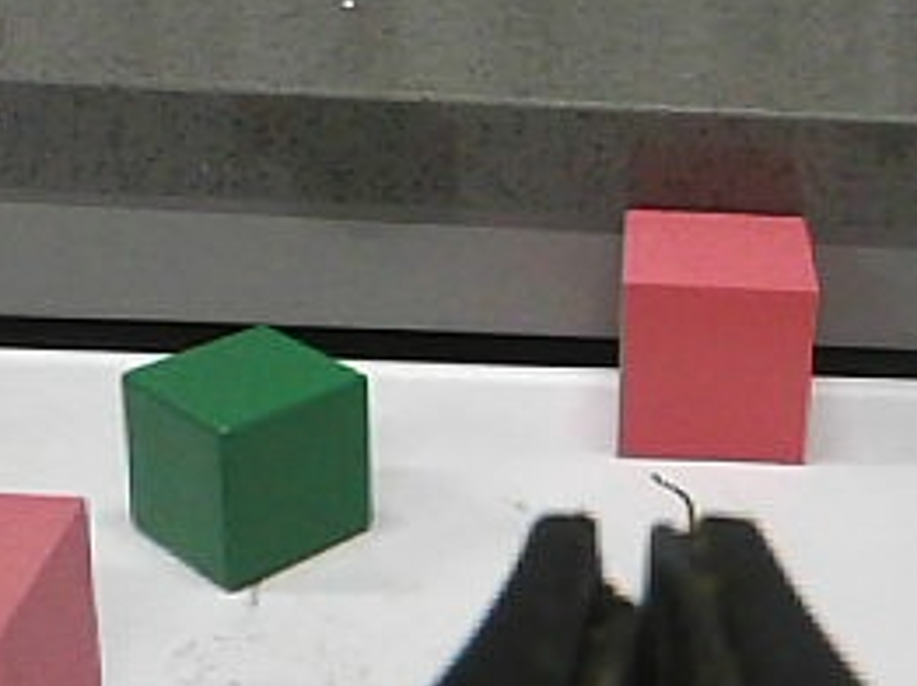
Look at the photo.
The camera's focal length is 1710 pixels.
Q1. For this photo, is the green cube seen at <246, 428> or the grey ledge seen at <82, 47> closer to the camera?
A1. the green cube

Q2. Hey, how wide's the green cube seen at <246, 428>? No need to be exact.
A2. 6 centimeters

